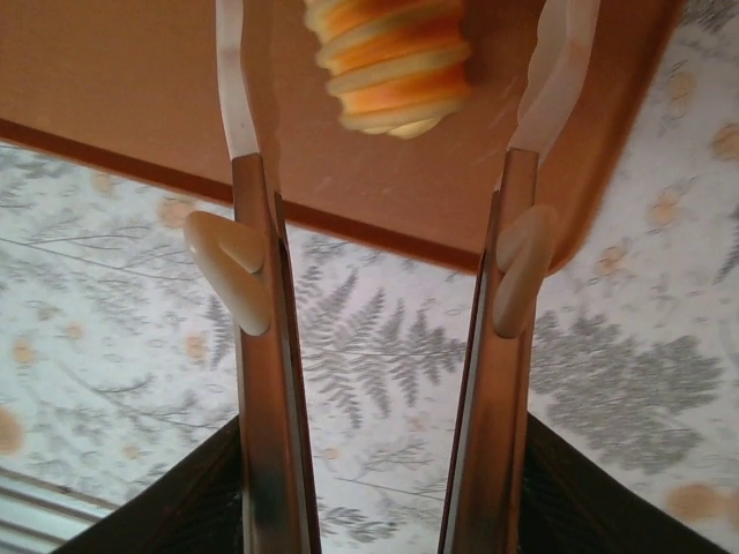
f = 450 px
Would pulling the brown board at x=109, y=80 to the left bring it closer to the centre of the photo?
1: no 2: yes

1

Would the part of the flowery table cover at x=117, y=339 be in the half of this photo touching the neighbouring image if the neighbour went on the right?
1: yes 2: no

2

